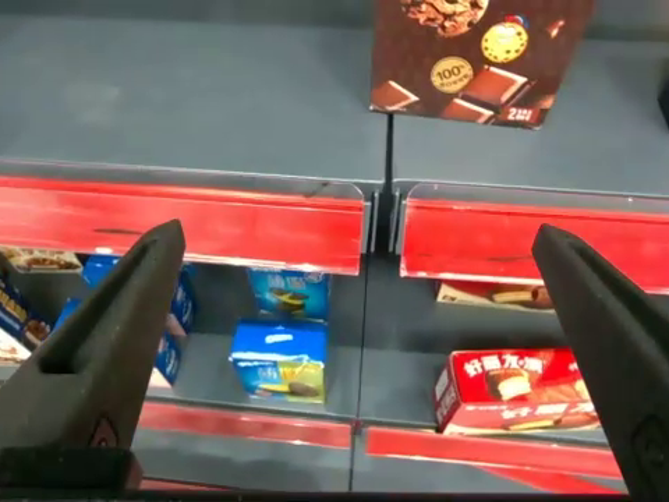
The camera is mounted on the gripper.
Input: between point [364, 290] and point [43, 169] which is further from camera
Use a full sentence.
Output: In this photo, of point [364, 290] and point [43, 169], the more distant one is point [364, 290].
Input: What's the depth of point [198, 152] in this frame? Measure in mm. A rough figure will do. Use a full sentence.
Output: In this image, the depth of point [198, 152] is roughly 231 mm.
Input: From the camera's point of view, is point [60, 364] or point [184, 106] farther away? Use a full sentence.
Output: Given point [184, 106] and point [60, 364], the farther one from the lens is point [184, 106].
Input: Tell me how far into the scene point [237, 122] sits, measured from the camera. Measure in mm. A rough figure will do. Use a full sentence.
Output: From the lens, point [237, 122] is about 243 mm away.
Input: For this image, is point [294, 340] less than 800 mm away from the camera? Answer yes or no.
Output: yes
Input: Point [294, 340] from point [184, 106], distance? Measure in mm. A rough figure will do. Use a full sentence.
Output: Point [294, 340] and point [184, 106] sit about 259 mm from each other.
